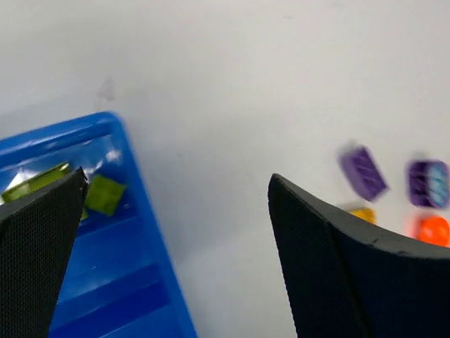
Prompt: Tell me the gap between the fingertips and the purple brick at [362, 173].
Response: The gap is 33.1 centimeters.

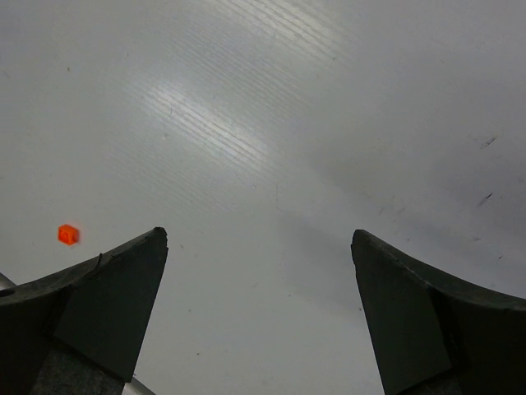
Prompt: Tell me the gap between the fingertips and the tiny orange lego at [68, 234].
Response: The gap is 26.8 centimeters.

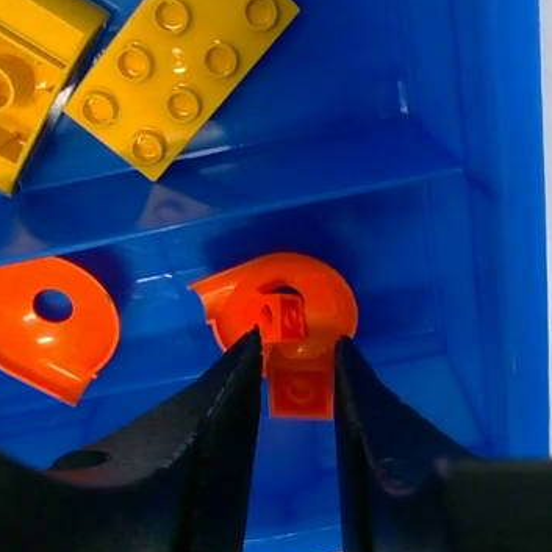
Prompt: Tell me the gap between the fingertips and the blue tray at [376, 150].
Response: The gap is 5.9 centimeters.

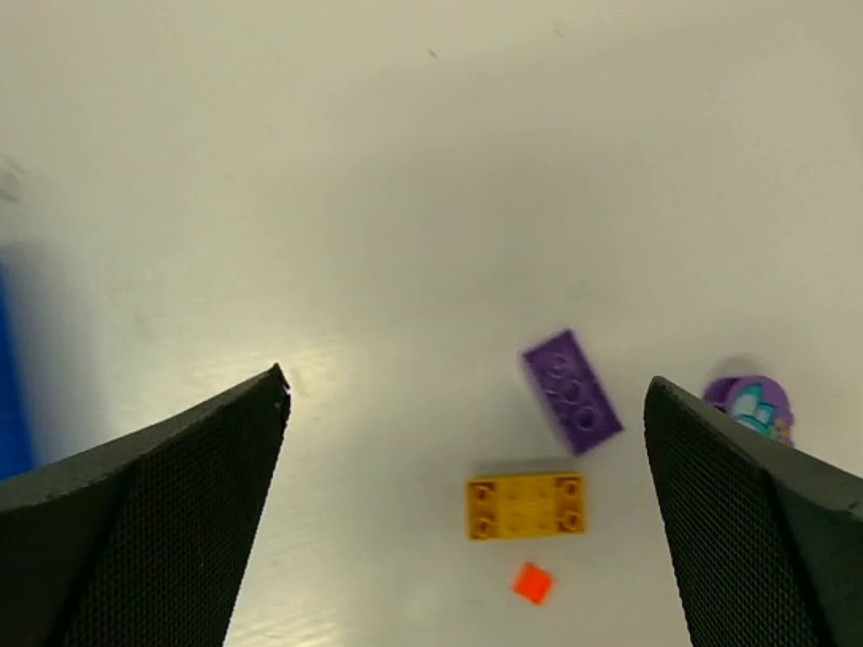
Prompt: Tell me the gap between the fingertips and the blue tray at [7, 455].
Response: The gap is 26.3 centimeters.

